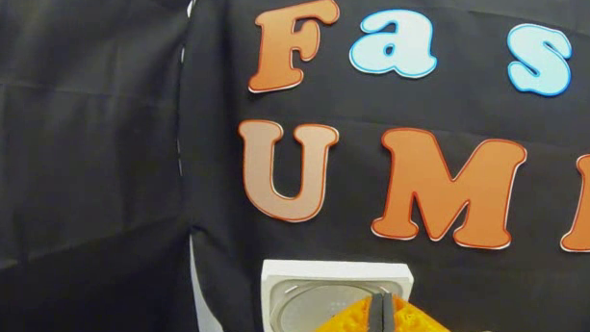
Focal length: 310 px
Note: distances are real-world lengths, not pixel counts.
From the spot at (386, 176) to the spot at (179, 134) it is 27.4 inches.
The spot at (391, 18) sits 28.3 inches from the camera.
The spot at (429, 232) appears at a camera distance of 26.9 inches.
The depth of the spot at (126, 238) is 29.6 inches.
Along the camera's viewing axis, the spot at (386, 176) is 28.7 inches out.
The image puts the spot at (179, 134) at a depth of 39.3 inches.
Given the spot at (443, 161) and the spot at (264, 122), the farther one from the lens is the spot at (264, 122).
